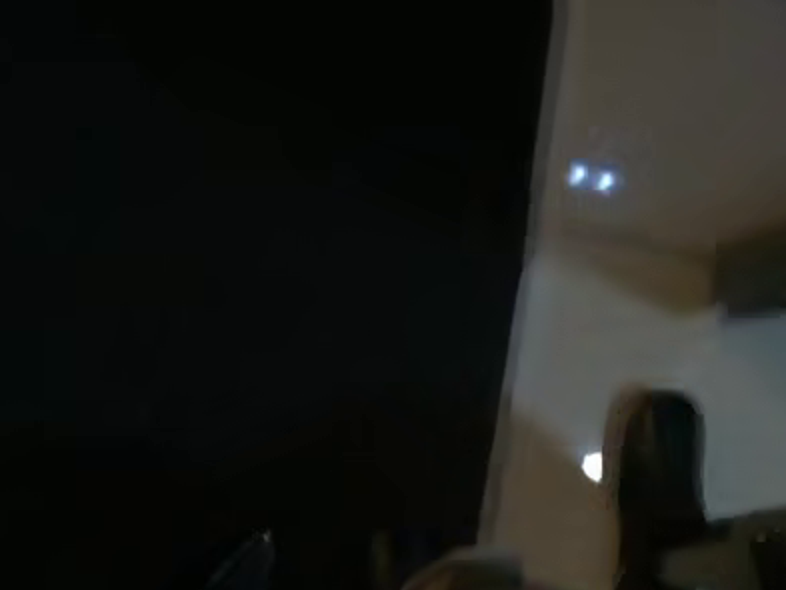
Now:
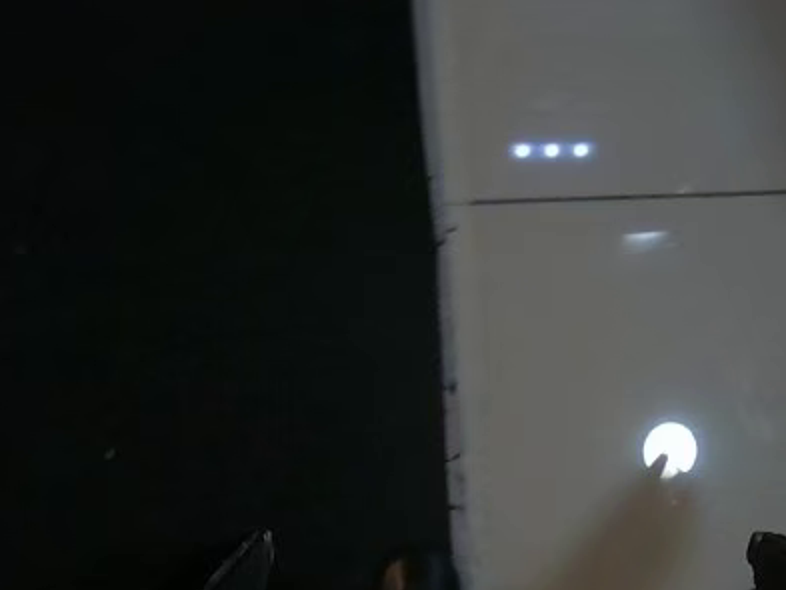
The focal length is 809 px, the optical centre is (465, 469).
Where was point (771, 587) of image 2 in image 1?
on the gripper
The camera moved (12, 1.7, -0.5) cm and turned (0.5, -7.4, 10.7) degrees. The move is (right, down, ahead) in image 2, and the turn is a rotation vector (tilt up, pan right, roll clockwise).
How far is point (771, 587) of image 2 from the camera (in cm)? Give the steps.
Same point in image 1: it moves with the camera, so can't triangulate
Estimated depth ≈ 10.6 cm
